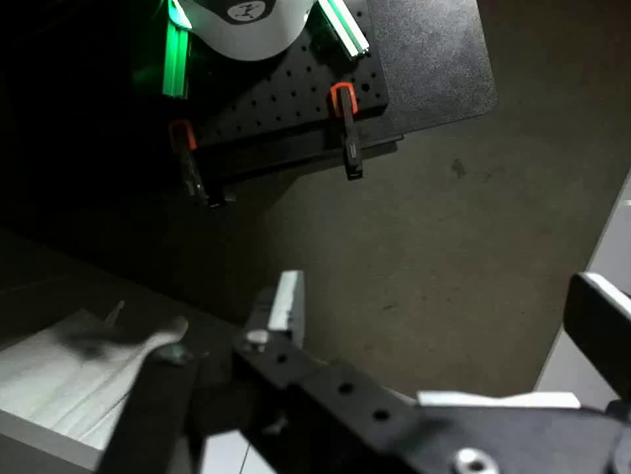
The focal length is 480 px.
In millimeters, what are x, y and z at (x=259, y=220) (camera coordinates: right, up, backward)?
(-167, 51, -1473)

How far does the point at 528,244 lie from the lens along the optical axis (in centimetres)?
144.2

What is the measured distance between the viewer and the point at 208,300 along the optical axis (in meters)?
1.499

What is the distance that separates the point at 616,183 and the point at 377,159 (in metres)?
0.726

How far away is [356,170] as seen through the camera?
62.4 cm

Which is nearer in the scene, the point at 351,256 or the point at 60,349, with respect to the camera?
the point at 60,349

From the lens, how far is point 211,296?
1498 mm

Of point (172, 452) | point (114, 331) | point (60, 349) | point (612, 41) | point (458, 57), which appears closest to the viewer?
point (172, 452)

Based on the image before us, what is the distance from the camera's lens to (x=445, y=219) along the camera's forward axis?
1.448 metres

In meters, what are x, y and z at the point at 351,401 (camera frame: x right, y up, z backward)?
(0.007, -0.030, -0.088)

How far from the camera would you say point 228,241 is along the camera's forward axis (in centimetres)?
148.2

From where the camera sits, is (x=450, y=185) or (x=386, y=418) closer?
(x=386, y=418)

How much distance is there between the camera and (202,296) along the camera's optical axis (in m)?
1.499

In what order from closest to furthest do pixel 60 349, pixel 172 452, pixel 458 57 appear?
pixel 172 452, pixel 458 57, pixel 60 349

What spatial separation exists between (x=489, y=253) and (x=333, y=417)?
1.466 meters

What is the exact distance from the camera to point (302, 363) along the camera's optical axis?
0.107 m

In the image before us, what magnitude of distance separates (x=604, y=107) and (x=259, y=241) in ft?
3.641

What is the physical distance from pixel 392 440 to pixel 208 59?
61.3 centimetres

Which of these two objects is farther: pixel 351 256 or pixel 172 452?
pixel 351 256

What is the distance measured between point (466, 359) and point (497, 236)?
1.307ft

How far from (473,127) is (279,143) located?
0.957 meters

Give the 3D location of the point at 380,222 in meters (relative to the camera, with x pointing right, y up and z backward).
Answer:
(0.200, 0.045, -1.459)

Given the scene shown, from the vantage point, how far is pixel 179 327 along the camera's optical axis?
103.4cm
